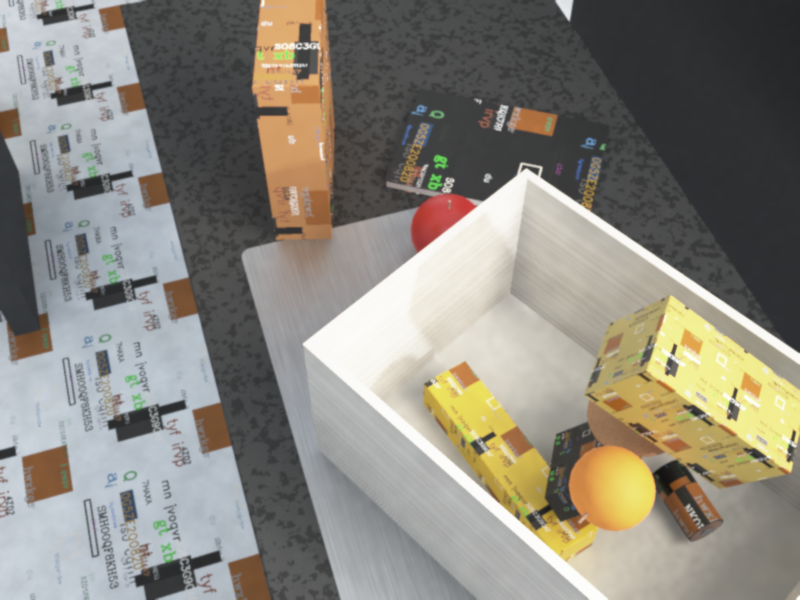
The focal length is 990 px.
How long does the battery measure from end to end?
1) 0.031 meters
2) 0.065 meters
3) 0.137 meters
2) 0.065 meters
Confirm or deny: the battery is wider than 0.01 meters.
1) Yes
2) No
1) Yes
